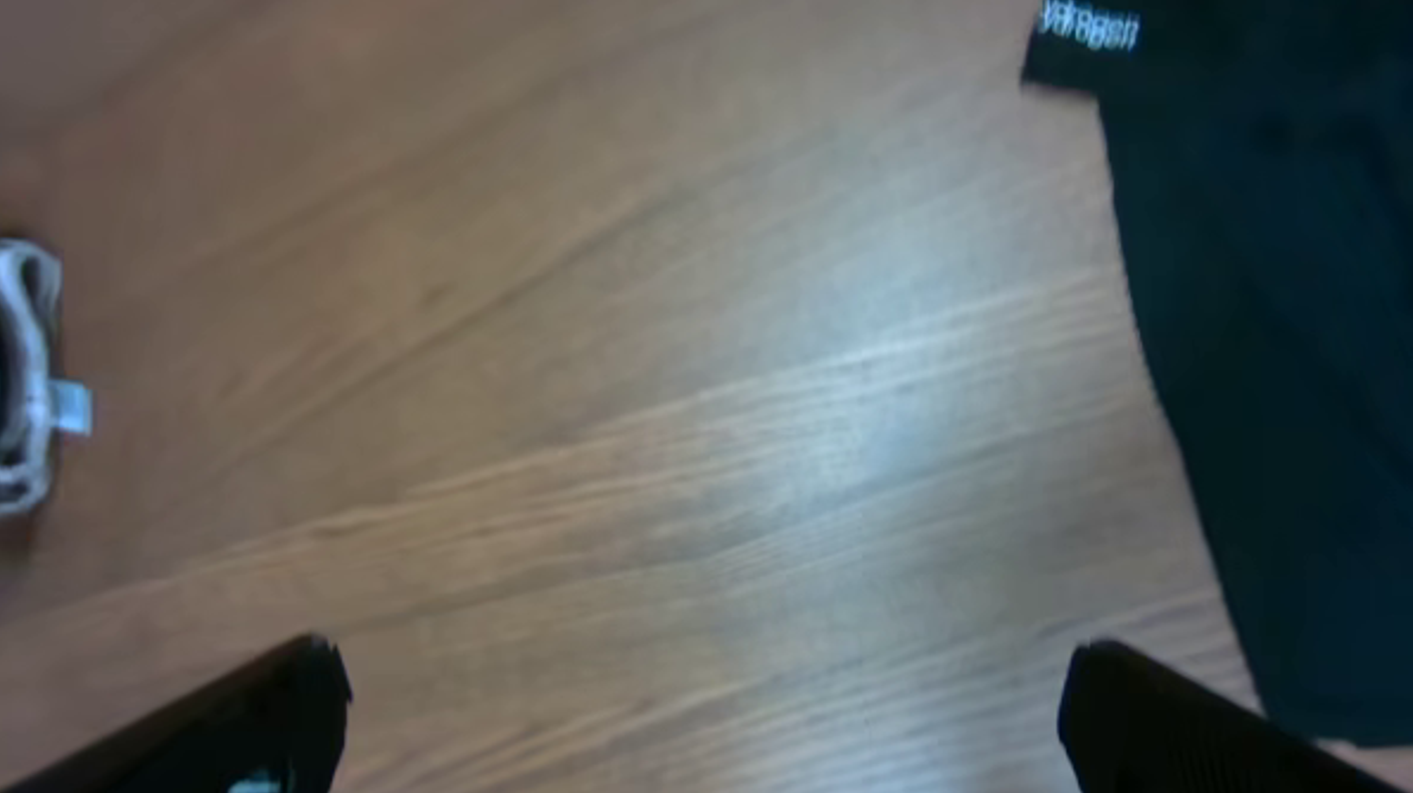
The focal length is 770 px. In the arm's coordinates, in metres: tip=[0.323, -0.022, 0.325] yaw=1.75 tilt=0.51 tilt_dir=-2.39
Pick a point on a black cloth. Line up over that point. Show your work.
Black cloth: pixel (1276, 79)
Spot straight below the gripper: (886, 461)
Offset right in the image ≈ 0.171 m
Offset up in the image ≈ 0.178 m
Image right, in the arm's axes = (cos(yaw), sin(yaw)) = (cos(1.75), sin(1.75)) = (-0.178, 0.984)
Image up, in the arm's axes = (-sin(yaw), cos(yaw)) = (-0.984, -0.178)
Move = offset right · image right + offset up · image up = 0.171 · (-0.178, 0.984) + 0.178 · (-0.984, -0.178) = (-0.206, 0.137) m
Goal = tip + move = (0.323, -0.022) + (-0.206, 0.137) = (0.117, 0.115) m
Length of the move = √((-0.206)² + 0.137²) = 0.247 m
Lined up already (within 0.02 m)? 0.247 ≥ 0.02, so no
